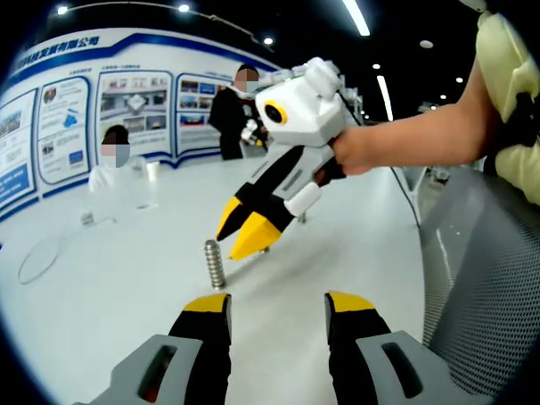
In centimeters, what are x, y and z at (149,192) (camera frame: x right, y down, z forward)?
(-42.8, -3.8, 57.1)

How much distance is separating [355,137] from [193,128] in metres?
2.44

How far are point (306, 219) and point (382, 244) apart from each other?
0.506 feet

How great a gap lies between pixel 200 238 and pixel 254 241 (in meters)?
0.17

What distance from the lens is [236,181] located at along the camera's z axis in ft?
2.20

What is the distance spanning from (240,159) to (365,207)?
3.658 feet

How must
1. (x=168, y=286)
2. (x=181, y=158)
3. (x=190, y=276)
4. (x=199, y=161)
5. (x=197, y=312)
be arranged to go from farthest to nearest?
(x=199, y=161), (x=181, y=158), (x=190, y=276), (x=168, y=286), (x=197, y=312)

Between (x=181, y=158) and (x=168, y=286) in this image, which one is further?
(x=181, y=158)

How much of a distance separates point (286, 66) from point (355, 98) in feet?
5.30

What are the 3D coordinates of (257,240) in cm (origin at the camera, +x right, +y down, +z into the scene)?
(-1.1, 3.2, 16.0)

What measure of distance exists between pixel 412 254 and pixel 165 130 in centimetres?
239.5

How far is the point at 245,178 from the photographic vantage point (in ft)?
2.38

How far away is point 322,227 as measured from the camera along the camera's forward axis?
0.33 m

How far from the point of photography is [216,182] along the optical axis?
67.1 cm

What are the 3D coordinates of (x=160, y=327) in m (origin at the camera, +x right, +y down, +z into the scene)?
(-0.104, 0.117, 0.127)

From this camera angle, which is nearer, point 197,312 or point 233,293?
point 197,312

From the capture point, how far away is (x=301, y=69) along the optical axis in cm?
214.2

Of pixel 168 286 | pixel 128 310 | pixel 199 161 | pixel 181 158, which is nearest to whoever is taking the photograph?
pixel 128 310

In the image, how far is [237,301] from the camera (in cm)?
17.1

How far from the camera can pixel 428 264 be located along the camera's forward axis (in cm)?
20.1

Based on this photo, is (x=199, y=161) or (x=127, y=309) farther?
(x=199, y=161)

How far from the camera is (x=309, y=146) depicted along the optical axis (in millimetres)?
175

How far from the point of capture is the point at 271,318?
151mm
